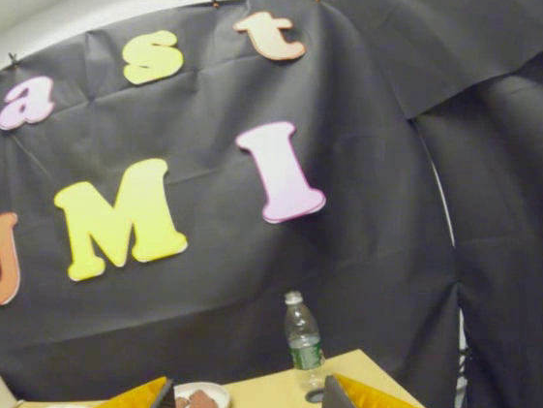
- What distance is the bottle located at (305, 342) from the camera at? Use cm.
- It's roughly 51.7 centimetres from the lens.
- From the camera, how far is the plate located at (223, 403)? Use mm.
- It's roughly 487 millimetres from the lens.
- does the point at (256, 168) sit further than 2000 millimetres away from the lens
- no
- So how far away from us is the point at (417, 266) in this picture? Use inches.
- Around 31.6 inches.
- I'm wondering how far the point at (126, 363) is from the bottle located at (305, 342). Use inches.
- Around 20.8 inches, point to point.
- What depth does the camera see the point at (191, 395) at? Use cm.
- Approximately 53.5 centimetres.
